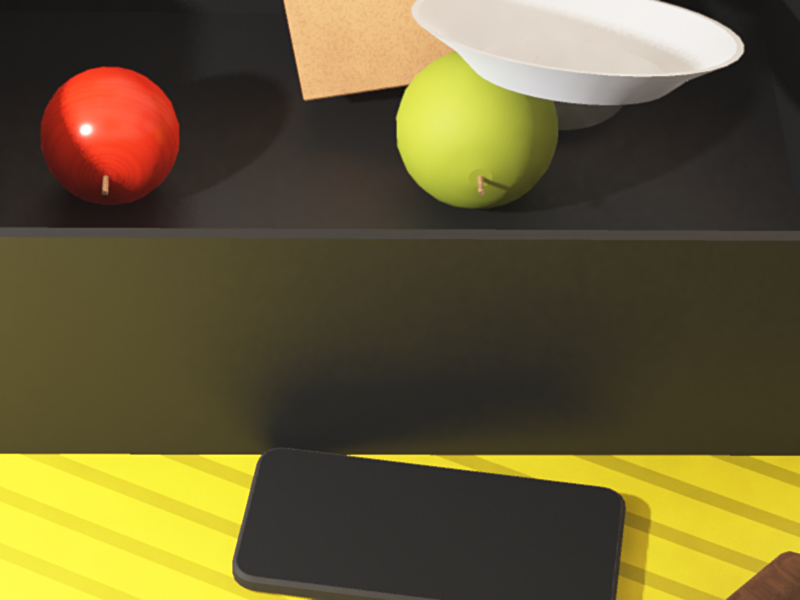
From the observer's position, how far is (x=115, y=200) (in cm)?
114.7

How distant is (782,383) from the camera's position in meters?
1.038

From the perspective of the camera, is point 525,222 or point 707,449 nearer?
point 707,449

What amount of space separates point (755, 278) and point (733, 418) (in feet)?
0.256

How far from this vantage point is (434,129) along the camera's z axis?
1.125 metres

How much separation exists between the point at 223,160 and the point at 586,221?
0.170 meters

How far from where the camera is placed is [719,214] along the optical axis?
1.171m

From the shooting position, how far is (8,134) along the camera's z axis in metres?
1.200

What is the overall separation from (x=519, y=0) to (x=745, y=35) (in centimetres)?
15.8

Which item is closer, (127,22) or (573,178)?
(573,178)

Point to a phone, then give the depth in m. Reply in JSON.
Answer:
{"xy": [423, 532], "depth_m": 1.021}

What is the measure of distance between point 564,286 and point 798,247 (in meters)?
0.091

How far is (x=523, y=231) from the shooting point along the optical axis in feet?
3.229

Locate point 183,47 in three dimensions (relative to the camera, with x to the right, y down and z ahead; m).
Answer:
(-0.105, -0.122, 1.250)

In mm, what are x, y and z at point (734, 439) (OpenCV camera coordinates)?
(137, 57, 1060)

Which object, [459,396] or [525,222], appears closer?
[459,396]

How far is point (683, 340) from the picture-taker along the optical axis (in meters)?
1.020

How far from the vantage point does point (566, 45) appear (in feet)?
3.752
